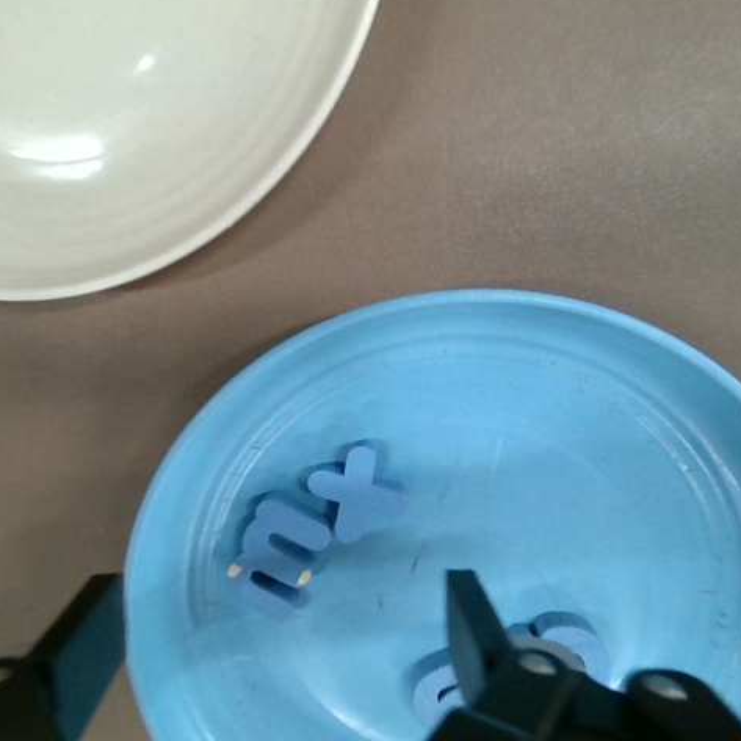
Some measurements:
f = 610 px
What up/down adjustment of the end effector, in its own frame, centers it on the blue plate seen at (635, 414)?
up: 4.5 centimetres
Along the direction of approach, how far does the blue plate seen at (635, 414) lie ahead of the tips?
1.1 centimetres
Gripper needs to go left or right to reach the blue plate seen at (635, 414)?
right
